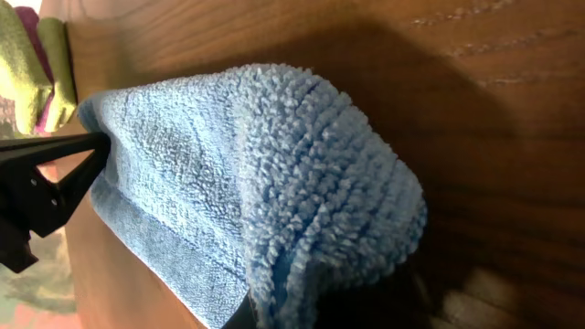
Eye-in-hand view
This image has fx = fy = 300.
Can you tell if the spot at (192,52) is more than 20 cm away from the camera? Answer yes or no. no
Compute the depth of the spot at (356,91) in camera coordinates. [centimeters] 7.8
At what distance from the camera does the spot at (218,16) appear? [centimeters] 12.0
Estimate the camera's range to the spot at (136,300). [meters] 0.292
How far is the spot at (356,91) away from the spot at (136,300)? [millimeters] 314
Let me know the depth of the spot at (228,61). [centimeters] 11.9
